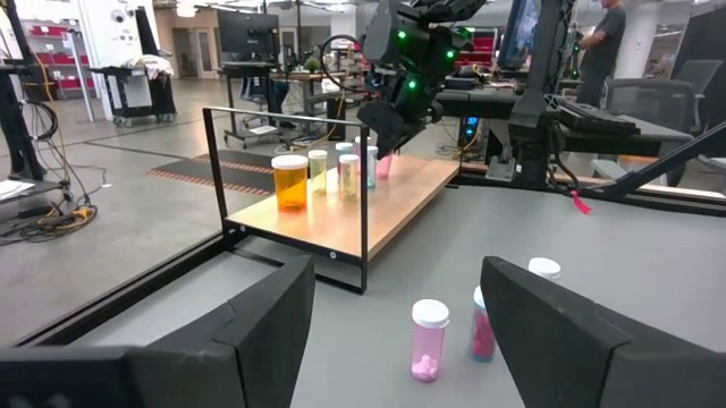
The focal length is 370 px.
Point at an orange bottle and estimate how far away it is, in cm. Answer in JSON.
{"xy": [292, 179], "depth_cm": 47.8}
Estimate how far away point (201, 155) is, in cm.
327.4
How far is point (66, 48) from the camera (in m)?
3.53
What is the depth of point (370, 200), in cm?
51.2
